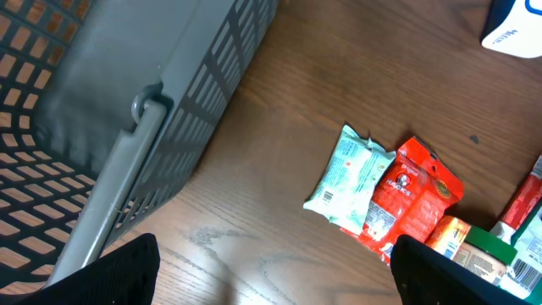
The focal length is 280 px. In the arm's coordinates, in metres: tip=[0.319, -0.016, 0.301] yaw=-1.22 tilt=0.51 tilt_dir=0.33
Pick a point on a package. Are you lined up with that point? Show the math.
Package: at (418, 187)
Where the gripper would land: (269, 187)
Offset right in the image: about 0.200 m
Offset up in the image: about 0.006 m
Image right, in the arm's axes = (cos(yaw), sin(yaw)) = (cos(-1.22), sin(-1.22)) = (0.344, -0.939)
Image up, in the arm's axes = (-sin(yaw), cos(yaw)) = (0.939, 0.344)
Move = offset right * image right + offset up * image up = 0.200 * (0.344, -0.939) + 0.006 * (0.939, 0.344) = (0.074, -0.186) m
Target = tip + move = (0.319, -0.016) + (0.074, -0.186) = (0.393, -0.202) m
Length of the move = sqrt(0.074^2 + (-0.186)^2) = 0.200 m
Lined up (within 0.02 m)? 0.200 >= 0.02, so no
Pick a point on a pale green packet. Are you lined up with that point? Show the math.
Pale green packet: at (360, 161)
Where the gripper would land: (269, 187)
Offset right in the image: about 0.124 m
Offset up in the image: about 0.040 m
Image right, in the arm's axes = (cos(yaw), sin(yaw)) = (cos(-1.22), sin(-1.22)) = (0.344, -0.939)
Image up, in the arm's axes = (-sin(yaw), cos(yaw)) = (0.939, 0.344)
Move = offset right * image right + offset up * image up = 0.124 * (0.344, -0.939) + 0.040 * (0.939, 0.344) = (0.080, -0.103) m
Target = tip + move = (0.319, -0.016) + (0.080, -0.103) = (0.399, -0.119) m
Length of the move = sqrt(0.080^2 + (-0.103)^2) = 0.130 m
Lined up (within 0.02 m)? 0.130 >= 0.02, so no
